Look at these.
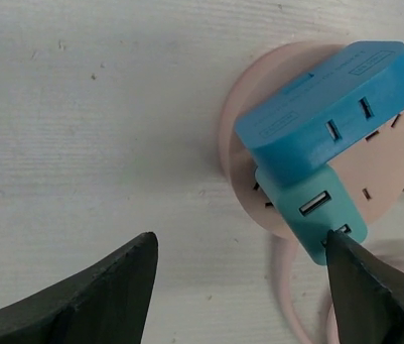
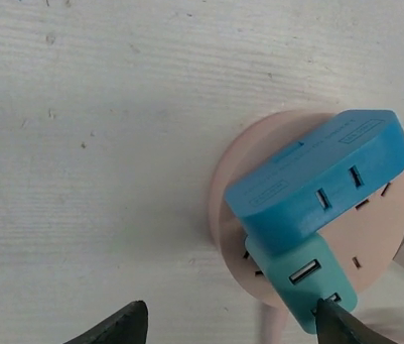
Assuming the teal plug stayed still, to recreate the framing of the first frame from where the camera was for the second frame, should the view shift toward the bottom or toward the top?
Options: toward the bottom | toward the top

toward the bottom

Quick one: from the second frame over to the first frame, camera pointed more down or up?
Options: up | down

down

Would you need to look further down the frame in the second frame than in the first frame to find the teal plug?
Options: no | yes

yes

